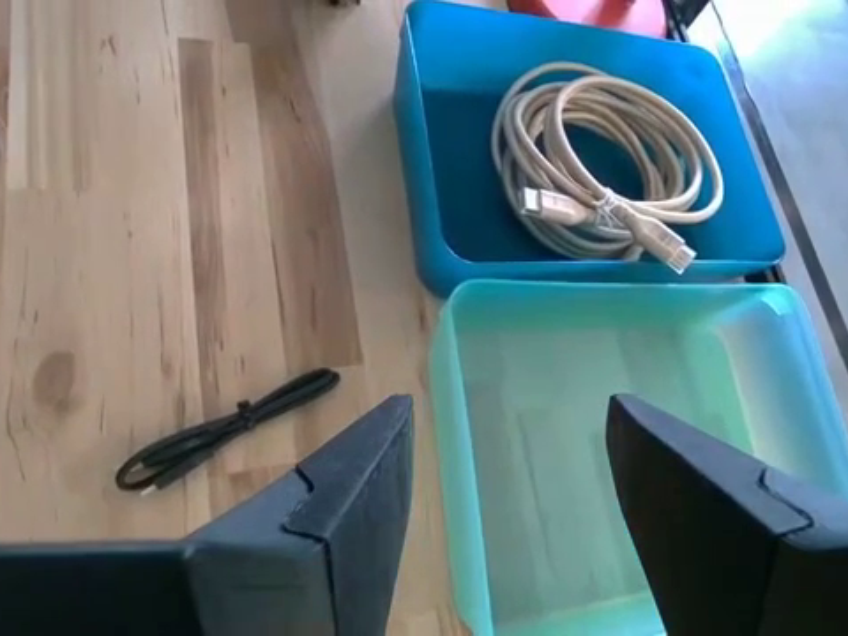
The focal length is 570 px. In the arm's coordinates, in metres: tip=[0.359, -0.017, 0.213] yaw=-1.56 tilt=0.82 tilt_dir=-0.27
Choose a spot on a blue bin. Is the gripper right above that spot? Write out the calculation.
Blue bin: at (472, 46)
Spot straight below the gripper: (363, 516)
Error right in the picture: about 0.043 m
Error up in the picture: about 0.300 m
Picture right, in the arm's axes = (cos(yaw), sin(yaw)) = (cos(-1.56), sin(-1.56)) = (0.011, -1.000)
Picture up, in the arm's axes = (-sin(yaw), cos(yaw)) = (1.000, 0.011)
Move = error right * picture right + error up * picture up = 0.043 * (0.011, -1.000) + 0.300 * (1.000, 0.011) = (0.300, -0.040) m
New position = tip + move = (0.359, -0.017) + (0.300, -0.040) = (0.659, -0.057) m
Distance to move = sqrt(0.300^2 + (-0.040)^2) = 0.303 m
Lined up (within 0.02 m)? 0.303 >= 0.02, so no
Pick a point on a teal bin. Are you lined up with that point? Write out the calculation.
Teal bin: at (546, 345)
Spot straight below the gripper: (363, 516)
Error right in the picture: about 0.111 m
Error up in the picture: about 0.111 m
Picture right, in the arm's axes = (cos(yaw), sin(yaw)) = (cos(-1.56), sin(-1.56)) = (0.011, -1.000)
Picture up, in the arm's axes = (-sin(yaw), cos(yaw)) = (1.000, 0.011)
Move = error right * picture right + error up * picture up = 0.111 * (0.011, -1.000) + 0.111 * (1.000, 0.011) = (0.112, -0.110) m
New position = tip + move = (0.359, -0.017) + (0.112, -0.110) = (0.471, -0.127) m
Distance to move = sqrt(0.112^2 + (-0.110)^2) = 0.157 m
Lined up (within 0.02 m)? 0.157 >= 0.02, so no
